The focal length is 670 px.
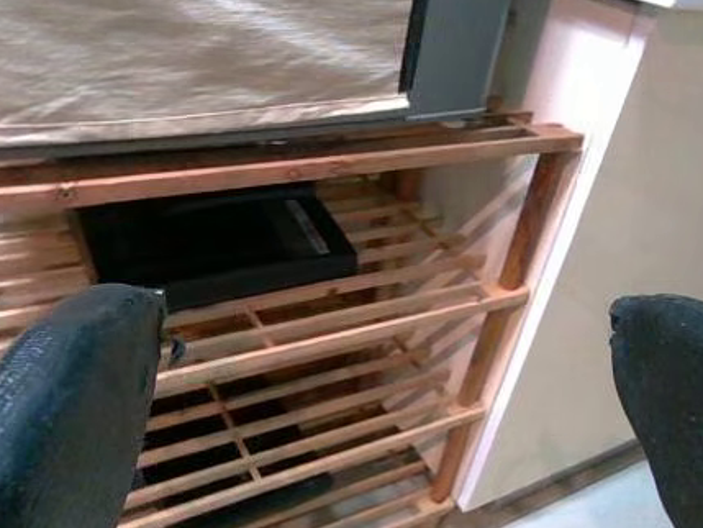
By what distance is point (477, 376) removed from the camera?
2.746 ft

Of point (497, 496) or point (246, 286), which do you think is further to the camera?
point (497, 496)

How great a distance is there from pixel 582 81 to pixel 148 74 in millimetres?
411

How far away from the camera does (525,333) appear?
0.81m

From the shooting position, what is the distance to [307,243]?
2.284 ft

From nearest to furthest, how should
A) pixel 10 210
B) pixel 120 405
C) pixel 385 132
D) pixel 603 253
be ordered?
pixel 120 405, pixel 10 210, pixel 385 132, pixel 603 253

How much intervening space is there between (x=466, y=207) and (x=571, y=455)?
1.525ft

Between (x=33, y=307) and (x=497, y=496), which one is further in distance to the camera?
(x=497, y=496)

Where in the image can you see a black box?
[218, 236]

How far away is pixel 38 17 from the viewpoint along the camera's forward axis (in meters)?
0.39

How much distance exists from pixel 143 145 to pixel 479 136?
0.32 m

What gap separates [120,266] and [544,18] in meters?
0.47

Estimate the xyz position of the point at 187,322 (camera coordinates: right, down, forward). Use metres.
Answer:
(-0.161, 0.057, 0.655)

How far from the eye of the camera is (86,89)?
16.52 inches

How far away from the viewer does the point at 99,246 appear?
2.088 ft

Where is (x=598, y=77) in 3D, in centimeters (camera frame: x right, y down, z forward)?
(23.3, -17.5, 62.5)

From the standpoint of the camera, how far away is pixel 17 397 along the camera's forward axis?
6.5cm

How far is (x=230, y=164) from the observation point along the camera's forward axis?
1.630ft
